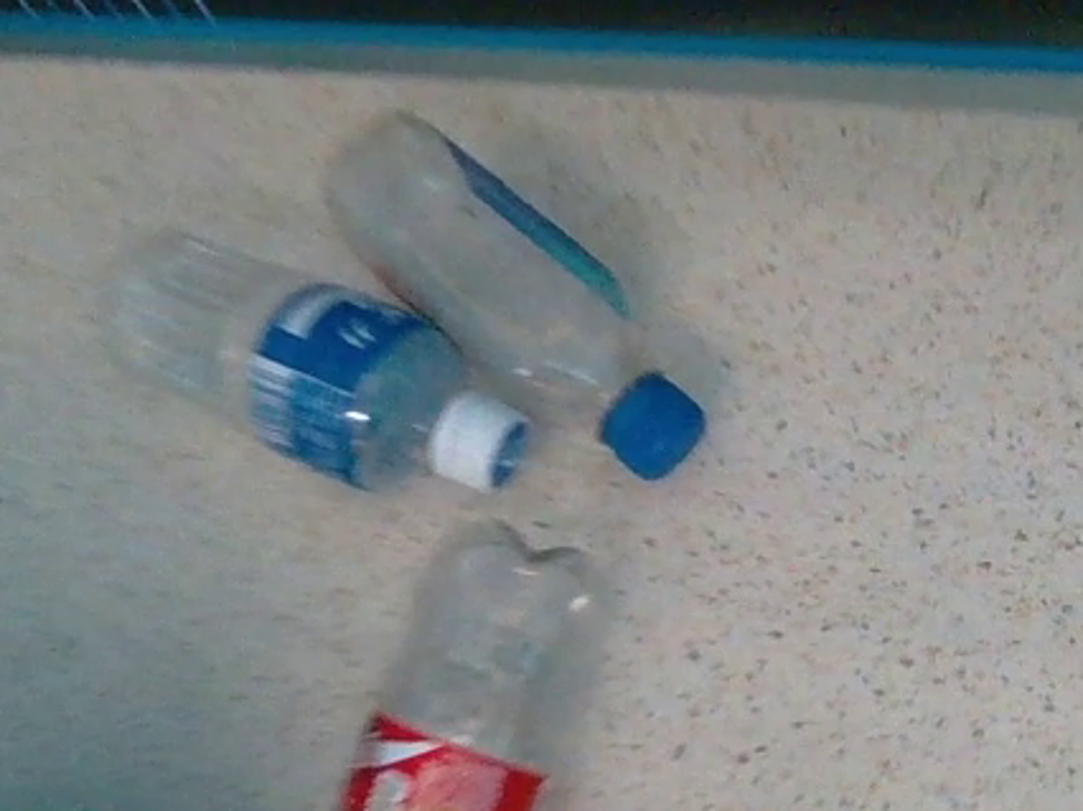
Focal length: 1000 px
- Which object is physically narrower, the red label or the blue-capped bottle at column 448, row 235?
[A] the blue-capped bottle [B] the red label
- B
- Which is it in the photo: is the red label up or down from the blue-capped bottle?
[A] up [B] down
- B
